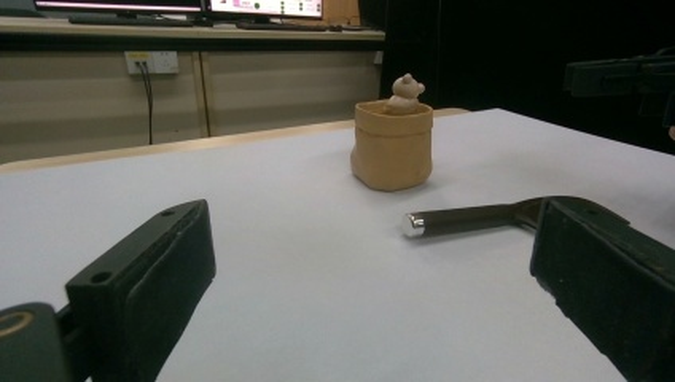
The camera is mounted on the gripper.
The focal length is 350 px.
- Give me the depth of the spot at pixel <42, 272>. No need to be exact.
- Somewhere near 9 inches.
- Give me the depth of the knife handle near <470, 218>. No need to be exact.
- Somewhere near 11 inches.
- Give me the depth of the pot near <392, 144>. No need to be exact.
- Somewhere near 13 inches.
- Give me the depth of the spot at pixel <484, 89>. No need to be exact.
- Somewhere near 47 inches.
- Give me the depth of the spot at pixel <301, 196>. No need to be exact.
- Somewhere near 13 inches.
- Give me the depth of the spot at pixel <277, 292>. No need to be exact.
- Somewhere near 9 inches.
